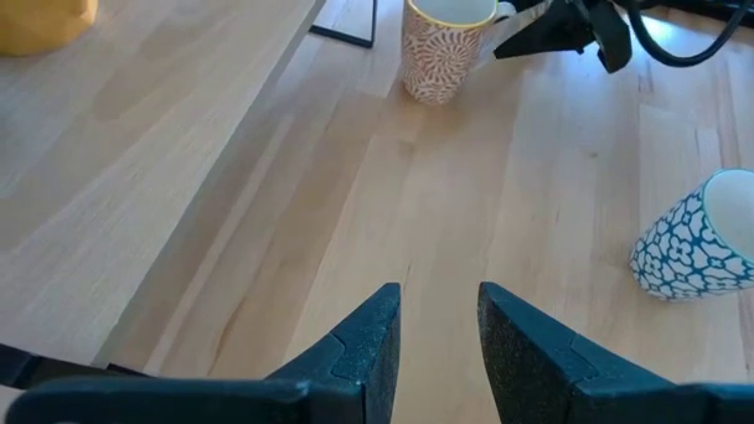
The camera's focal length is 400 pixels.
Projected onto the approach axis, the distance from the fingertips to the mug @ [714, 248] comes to 0.163 m.
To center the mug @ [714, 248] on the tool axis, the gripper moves 0.212 m right and 0.055 m down.
